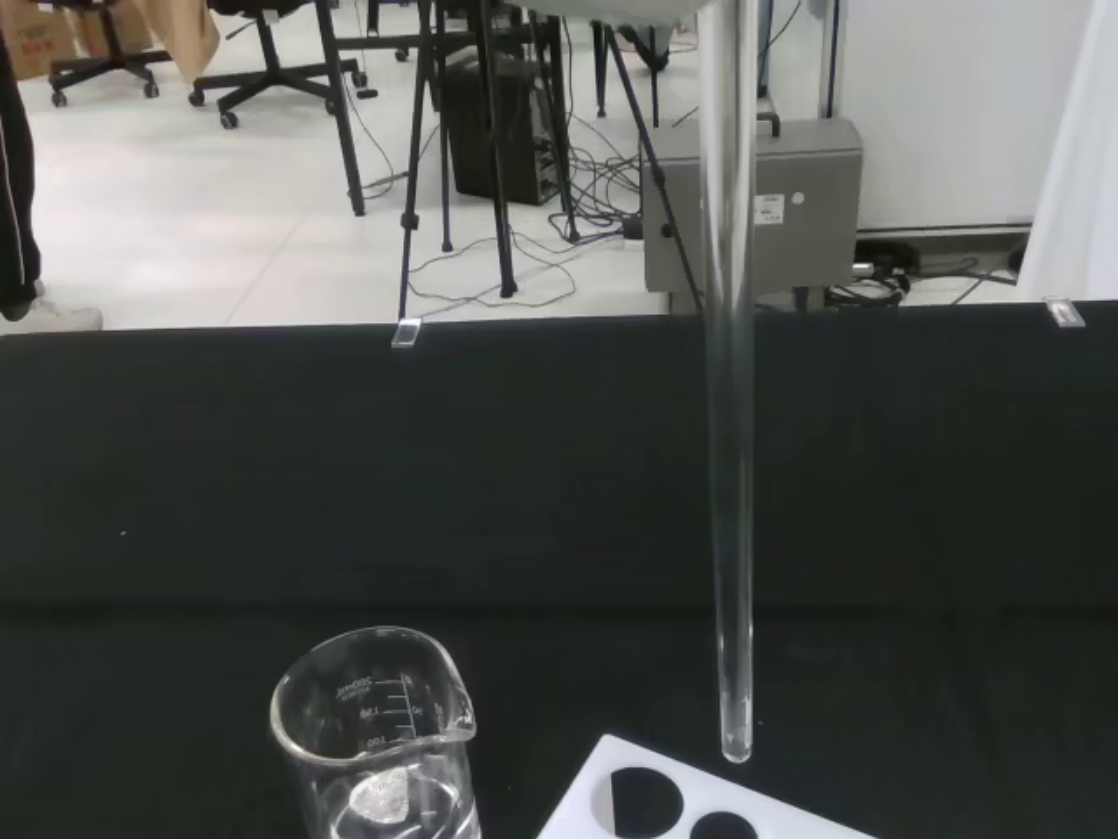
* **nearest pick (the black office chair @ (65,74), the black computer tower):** the black computer tower
